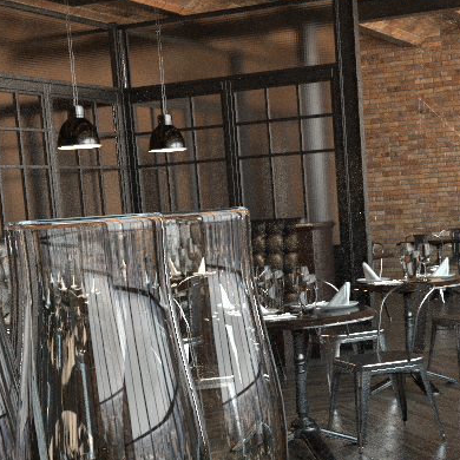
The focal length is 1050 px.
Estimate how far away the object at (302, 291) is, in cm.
537.0
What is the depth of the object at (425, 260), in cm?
698.5
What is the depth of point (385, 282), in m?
6.981
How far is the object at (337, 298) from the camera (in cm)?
561.6
